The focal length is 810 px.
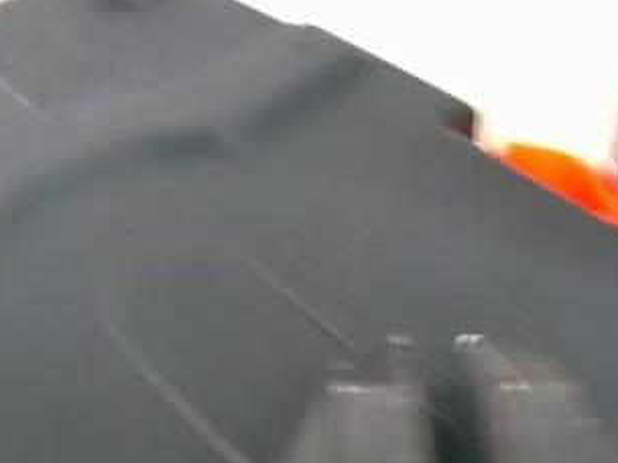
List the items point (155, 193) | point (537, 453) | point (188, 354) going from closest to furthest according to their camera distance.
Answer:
point (537, 453), point (188, 354), point (155, 193)

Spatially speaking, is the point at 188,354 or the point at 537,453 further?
the point at 188,354

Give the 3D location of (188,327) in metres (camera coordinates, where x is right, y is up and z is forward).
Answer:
(-0.018, -0.015, 0.122)

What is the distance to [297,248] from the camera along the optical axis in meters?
0.136

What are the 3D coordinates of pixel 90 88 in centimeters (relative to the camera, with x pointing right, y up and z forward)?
(-4.6, 3.0, 17.7)

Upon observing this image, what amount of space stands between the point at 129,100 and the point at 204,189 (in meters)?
0.035

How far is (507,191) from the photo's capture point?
147mm

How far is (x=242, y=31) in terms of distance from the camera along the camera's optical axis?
7.52 inches

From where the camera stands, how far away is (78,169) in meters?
0.156

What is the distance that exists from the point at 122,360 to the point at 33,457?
0.019 metres

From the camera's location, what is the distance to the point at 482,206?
144mm

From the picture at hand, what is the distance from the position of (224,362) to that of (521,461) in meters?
0.059

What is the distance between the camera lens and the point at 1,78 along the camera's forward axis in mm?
182

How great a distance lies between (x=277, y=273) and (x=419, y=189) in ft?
0.109

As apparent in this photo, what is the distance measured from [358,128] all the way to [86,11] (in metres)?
0.082

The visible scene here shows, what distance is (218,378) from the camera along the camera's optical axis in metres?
0.113

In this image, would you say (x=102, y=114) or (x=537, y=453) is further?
(x=102, y=114)

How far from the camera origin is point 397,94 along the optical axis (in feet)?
0.562

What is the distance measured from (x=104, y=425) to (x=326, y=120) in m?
0.082

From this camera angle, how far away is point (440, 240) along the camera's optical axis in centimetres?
13.7

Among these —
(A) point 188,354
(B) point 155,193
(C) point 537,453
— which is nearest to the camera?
(C) point 537,453

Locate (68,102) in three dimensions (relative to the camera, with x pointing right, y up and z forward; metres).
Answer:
(-0.049, 0.026, 0.174)
